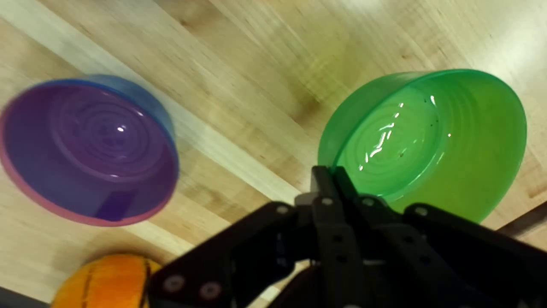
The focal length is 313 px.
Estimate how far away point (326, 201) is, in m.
0.13
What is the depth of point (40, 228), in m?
0.32
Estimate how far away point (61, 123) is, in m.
0.25
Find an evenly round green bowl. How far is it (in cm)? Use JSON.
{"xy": [423, 142], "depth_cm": 21.4}
